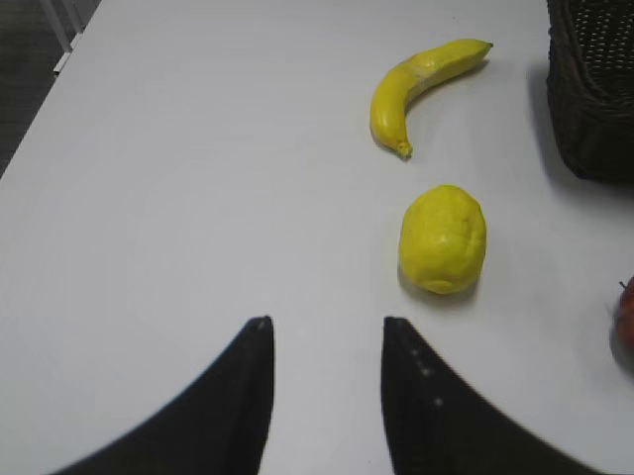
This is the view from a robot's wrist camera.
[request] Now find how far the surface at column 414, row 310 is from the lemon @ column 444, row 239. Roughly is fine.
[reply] 6cm
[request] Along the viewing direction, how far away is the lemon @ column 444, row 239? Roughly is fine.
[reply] 32cm
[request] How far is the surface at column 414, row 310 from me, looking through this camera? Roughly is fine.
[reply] 35cm
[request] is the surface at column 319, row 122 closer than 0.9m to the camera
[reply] Yes
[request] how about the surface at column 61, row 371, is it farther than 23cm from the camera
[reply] Yes
